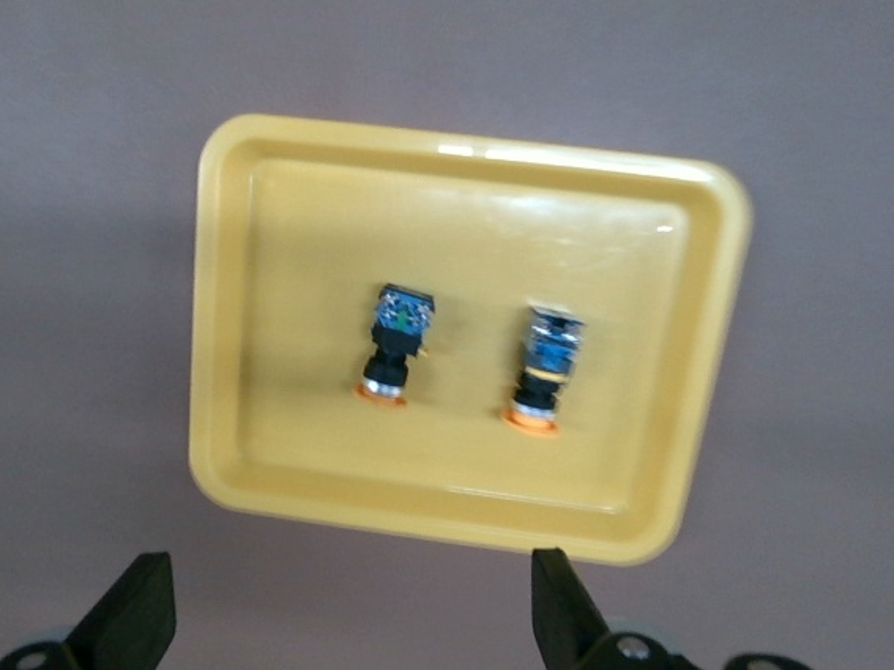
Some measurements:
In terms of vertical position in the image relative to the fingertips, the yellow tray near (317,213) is further up.
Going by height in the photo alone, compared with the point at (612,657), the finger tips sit higher.
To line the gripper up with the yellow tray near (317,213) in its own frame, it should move 3.7 cm left and 11.4 cm up.
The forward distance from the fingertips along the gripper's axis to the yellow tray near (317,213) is 25.5 cm.
